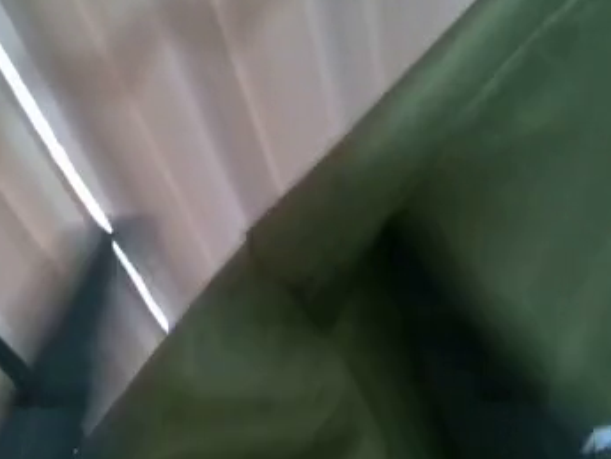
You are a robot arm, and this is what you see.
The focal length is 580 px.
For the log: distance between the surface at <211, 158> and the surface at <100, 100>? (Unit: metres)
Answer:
around 0.179 m
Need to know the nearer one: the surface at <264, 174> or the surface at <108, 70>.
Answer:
the surface at <108, 70>
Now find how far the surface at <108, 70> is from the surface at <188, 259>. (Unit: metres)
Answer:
around 0.341 m
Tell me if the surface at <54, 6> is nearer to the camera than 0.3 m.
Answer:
no
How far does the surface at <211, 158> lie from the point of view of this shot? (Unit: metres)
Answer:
around 0.835 m
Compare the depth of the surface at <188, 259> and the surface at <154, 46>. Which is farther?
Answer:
the surface at <188, 259>
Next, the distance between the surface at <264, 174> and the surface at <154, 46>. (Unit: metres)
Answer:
around 0.256 m
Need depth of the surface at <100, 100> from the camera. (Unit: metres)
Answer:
around 0.734 m
